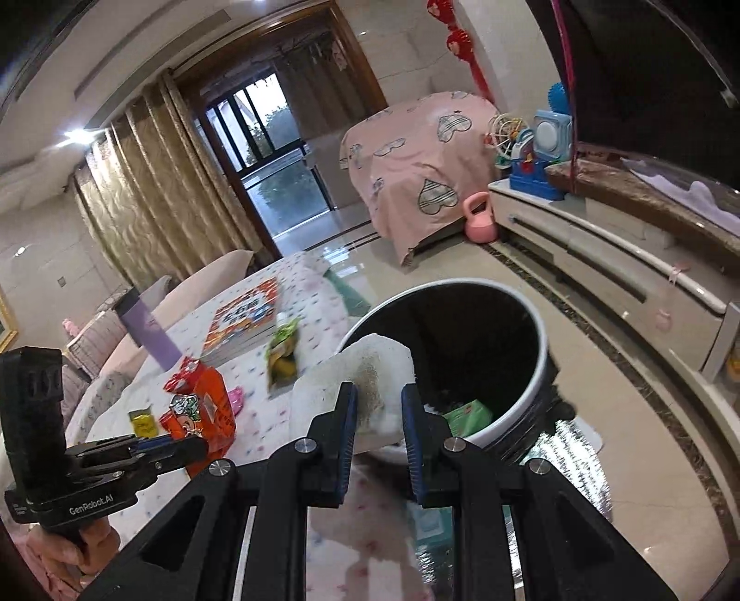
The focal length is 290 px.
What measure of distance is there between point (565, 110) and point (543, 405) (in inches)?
43.93

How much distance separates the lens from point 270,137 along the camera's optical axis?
300.1cm

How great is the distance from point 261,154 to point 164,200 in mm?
1778

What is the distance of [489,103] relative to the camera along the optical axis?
1.10 metres

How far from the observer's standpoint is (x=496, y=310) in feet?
0.90

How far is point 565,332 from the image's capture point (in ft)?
2.54

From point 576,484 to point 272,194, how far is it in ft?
13.13

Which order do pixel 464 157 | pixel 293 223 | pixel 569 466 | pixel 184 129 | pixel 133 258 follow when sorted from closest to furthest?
pixel 569 466
pixel 464 157
pixel 184 129
pixel 133 258
pixel 293 223

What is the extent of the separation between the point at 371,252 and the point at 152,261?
2.08m

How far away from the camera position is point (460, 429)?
0.871 ft

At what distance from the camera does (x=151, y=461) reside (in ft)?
0.36

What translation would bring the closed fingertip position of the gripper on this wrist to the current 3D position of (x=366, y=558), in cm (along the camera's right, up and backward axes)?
(-0.7, -12.9, -1.4)

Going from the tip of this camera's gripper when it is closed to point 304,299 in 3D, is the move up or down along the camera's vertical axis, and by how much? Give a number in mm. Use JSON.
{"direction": "up", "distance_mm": 68}

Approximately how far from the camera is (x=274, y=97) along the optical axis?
266.0cm

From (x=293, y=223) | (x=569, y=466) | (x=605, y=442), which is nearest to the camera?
(x=569, y=466)

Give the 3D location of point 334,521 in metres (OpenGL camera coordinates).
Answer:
(-0.032, -0.154, -0.173)

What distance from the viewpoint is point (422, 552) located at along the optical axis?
0.30m

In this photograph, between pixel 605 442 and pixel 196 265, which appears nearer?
pixel 605 442

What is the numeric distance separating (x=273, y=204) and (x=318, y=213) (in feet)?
2.09

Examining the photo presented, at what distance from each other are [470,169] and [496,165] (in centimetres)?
13.8

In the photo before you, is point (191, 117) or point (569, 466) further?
point (191, 117)

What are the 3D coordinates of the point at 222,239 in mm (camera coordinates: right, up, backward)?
(-1307, 660, -2109)

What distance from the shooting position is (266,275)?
685 millimetres

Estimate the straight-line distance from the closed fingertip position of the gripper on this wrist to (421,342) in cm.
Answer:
23.0

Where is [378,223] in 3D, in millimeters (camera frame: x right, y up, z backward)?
(14, 514, -1506)

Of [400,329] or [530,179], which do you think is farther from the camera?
[530,179]

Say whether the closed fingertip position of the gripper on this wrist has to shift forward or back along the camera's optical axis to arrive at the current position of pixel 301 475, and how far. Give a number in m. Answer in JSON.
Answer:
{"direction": "back", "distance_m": 0.063}
